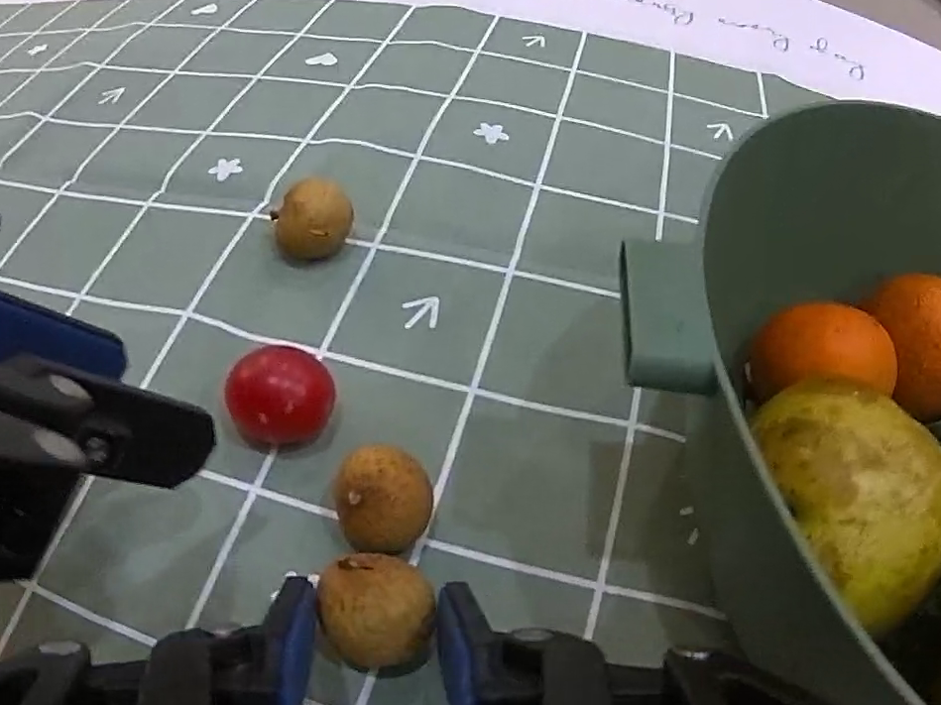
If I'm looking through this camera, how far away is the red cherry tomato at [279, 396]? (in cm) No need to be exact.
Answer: 19 centimeters
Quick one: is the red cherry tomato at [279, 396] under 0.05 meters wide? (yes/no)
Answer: yes
